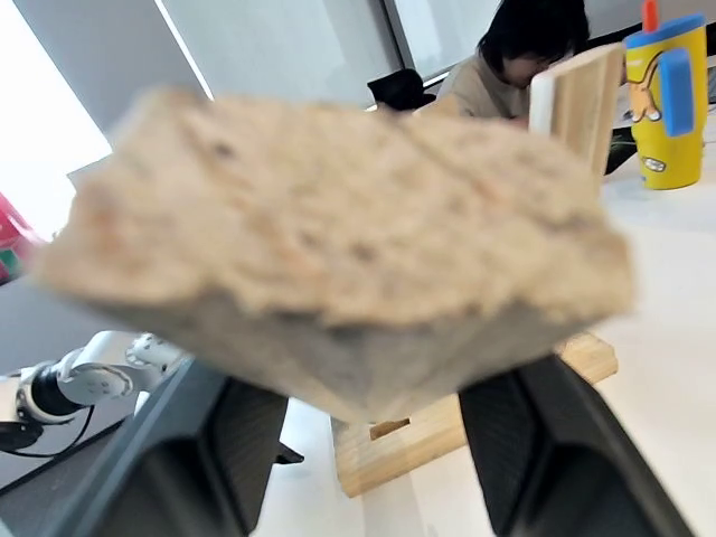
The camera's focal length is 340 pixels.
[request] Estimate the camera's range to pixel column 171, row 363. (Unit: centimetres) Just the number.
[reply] 33
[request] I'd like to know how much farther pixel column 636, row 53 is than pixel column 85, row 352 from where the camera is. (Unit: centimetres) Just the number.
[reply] 9
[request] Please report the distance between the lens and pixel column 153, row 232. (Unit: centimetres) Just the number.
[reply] 4
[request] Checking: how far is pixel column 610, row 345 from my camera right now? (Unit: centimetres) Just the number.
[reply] 29
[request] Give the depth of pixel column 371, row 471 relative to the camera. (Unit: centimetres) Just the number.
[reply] 26
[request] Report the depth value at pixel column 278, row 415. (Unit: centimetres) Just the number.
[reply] 8
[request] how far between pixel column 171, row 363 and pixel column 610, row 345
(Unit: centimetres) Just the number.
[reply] 40
